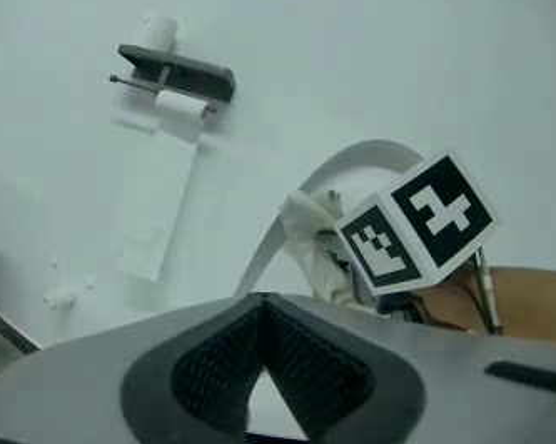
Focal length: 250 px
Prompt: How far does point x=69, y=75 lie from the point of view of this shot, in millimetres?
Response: Roughly 507 mm.

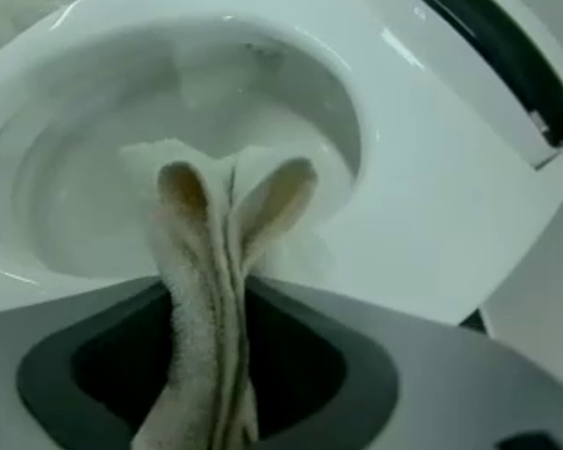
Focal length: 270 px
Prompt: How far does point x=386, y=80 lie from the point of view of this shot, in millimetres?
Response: Roughly 199 mm.

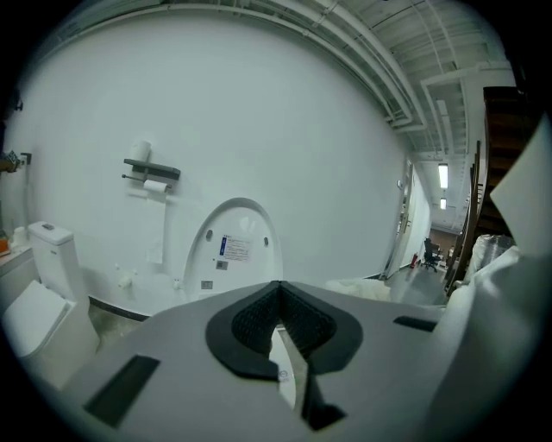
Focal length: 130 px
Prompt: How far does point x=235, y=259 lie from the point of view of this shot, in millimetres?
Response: Roughly 557 mm.

